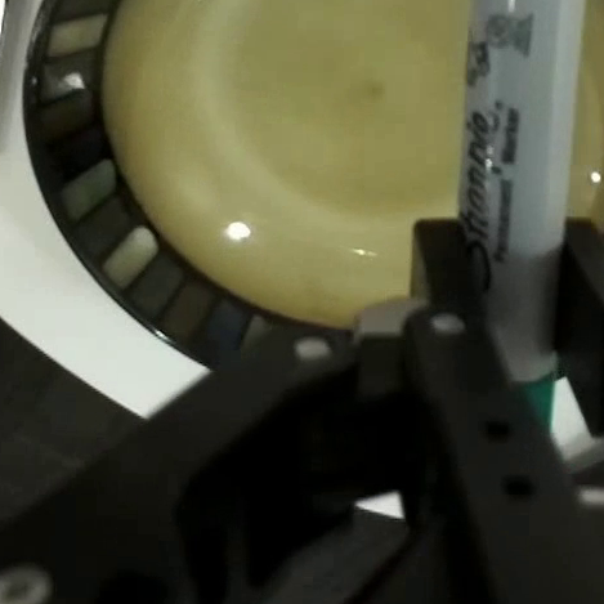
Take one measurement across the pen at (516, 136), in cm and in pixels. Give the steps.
Actual size ~ 1.7 cm
Edges: (465, 133), (572, 141)
Size in the image = sqrt((572 - 465)**2 + (141 - 133)**2) = 107 px
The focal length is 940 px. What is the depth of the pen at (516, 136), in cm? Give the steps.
Distance = focal length * actual size / size in the image = 940 * 1.7 / 107 = 14.9 cm
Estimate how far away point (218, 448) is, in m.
0.100
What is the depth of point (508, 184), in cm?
15.0
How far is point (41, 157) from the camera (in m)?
0.284
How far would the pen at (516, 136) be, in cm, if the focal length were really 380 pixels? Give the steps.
Distance = focal length * actual size / size in the image = 380 * 1.7 / 107 = 6.0 cm
